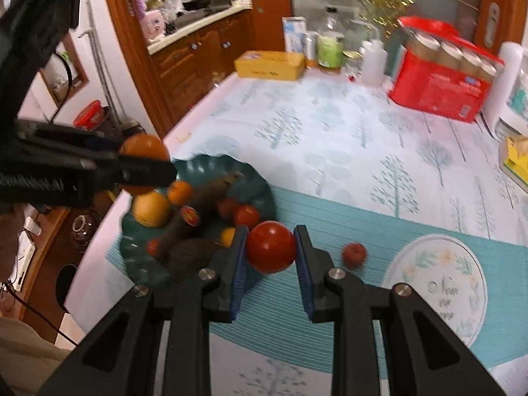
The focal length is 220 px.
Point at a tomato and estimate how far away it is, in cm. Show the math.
Pixel: (272, 247)
Edge pixels: (266, 220), (275, 273)
Apparent size = √((275 - 266)² + (273 - 220)²) = 54 px
True size ≈ 2.8 cm
Distance from the camera = focal length · true size / apparent size = 220 · 2.8 / 54 = 11.4 cm
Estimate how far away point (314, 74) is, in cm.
58.2
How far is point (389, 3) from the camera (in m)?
0.428
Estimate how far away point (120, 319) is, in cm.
5.0
